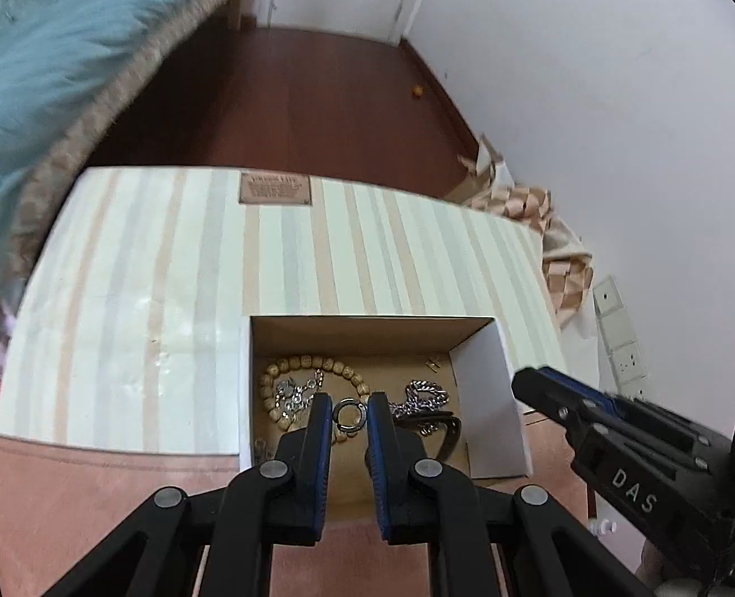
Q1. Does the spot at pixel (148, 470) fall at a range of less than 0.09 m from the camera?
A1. no

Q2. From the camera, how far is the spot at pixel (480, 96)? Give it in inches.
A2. 47.8 in

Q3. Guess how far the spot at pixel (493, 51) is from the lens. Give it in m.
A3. 1.072 m

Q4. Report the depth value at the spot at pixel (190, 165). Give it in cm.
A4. 89.0 cm

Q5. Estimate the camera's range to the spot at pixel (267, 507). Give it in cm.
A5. 6.1 cm

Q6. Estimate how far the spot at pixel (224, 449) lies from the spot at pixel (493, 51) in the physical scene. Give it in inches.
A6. 60.7 in

